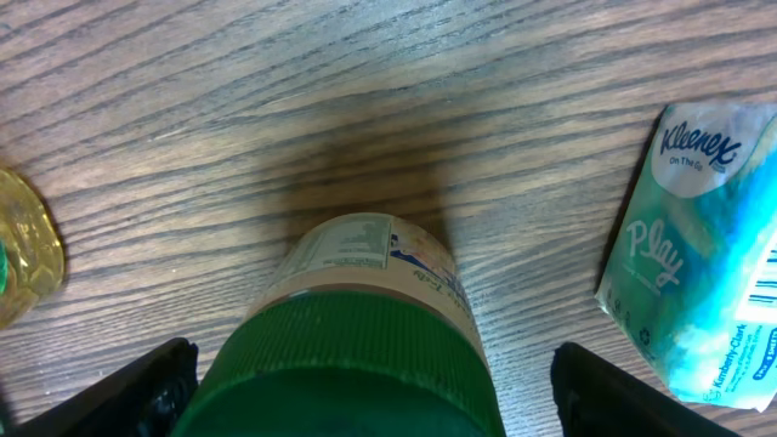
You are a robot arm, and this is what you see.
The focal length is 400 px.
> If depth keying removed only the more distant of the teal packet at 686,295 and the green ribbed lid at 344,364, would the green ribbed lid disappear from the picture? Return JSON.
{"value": "no"}
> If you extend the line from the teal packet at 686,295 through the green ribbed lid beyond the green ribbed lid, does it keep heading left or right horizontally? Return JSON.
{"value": "left"}
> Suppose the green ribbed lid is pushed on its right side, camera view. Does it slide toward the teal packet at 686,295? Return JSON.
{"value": "no"}
